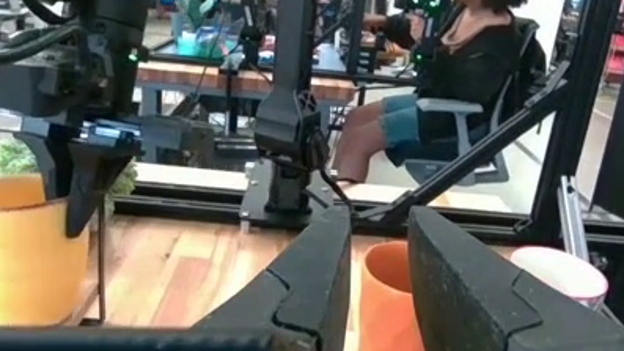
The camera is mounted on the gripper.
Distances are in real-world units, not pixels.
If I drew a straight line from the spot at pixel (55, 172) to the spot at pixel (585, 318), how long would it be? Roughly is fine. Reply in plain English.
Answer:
Going straight from the spot at pixel (55, 172) to the spot at pixel (585, 318) covers 379 millimeters.
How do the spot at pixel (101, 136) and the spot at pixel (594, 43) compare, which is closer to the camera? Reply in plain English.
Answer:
Comparing the spot at pixel (101, 136) and the spot at pixel (594, 43), the smaller distance from the camera belongs to the spot at pixel (101, 136).
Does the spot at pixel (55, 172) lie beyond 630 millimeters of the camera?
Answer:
no
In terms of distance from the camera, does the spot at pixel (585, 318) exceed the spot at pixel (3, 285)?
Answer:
no
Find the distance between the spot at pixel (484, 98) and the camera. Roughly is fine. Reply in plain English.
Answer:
Relative to the camera, the spot at pixel (484, 98) sits at a depth of 1859 millimeters.
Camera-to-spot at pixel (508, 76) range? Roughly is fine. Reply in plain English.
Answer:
From where the picture was taken, the spot at pixel (508, 76) is about 1854 millimeters away.
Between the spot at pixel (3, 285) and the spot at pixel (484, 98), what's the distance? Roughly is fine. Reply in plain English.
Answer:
The spot at pixel (3, 285) and the spot at pixel (484, 98) are 1754 millimeters apart.
